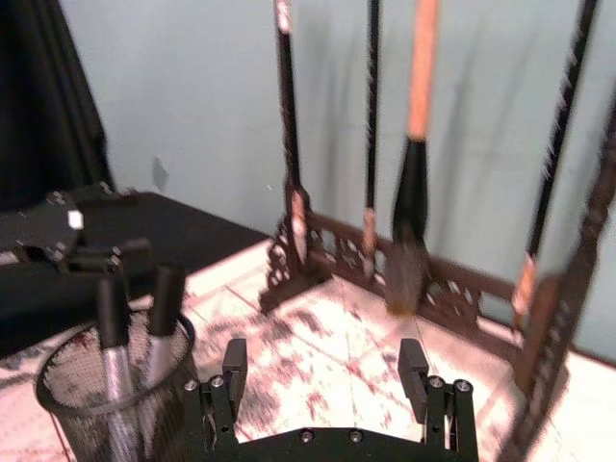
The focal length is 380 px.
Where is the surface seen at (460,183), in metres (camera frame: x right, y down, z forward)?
(0.158, -0.049, 0.385)

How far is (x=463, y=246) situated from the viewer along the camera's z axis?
399 millimetres

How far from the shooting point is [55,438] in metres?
0.34

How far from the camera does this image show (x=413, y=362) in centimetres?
14.7

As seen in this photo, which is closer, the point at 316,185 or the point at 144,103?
the point at 316,185

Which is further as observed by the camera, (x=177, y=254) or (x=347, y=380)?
(x=177, y=254)

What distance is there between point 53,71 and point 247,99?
1.925 feet

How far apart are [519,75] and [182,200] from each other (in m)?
0.72

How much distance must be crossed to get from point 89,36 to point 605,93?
110.4cm

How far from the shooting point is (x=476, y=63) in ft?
1.13

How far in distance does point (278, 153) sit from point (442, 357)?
366 millimetres

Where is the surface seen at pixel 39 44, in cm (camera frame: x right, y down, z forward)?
(-58.2, -41.0, 82.4)

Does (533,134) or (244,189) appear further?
(244,189)

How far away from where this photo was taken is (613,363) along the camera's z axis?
0.36 meters

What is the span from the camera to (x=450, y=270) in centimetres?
35.8

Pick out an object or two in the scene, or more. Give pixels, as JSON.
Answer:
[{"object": "black mesh pen holder", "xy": [95, 399]}]

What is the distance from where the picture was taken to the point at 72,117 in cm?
93.3

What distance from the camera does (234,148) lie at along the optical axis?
661 mm
